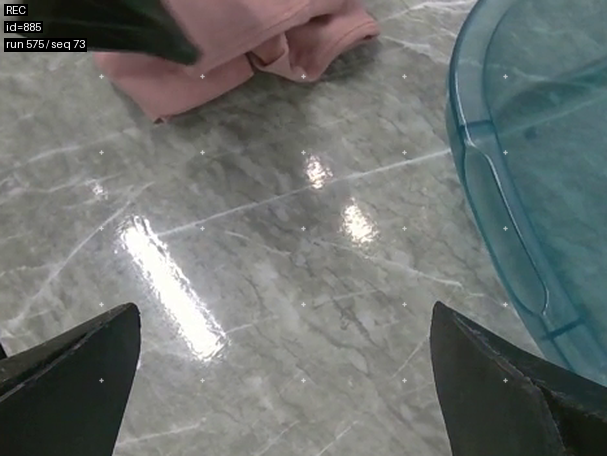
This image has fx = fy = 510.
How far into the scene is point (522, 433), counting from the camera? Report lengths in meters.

0.085 metres

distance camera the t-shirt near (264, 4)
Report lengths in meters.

0.315 metres

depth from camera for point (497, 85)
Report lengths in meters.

0.333 metres

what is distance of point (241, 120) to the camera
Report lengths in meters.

0.354 metres

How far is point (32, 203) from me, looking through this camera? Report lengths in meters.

0.363 metres

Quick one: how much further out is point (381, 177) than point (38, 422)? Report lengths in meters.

0.238 metres

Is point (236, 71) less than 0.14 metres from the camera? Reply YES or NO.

NO

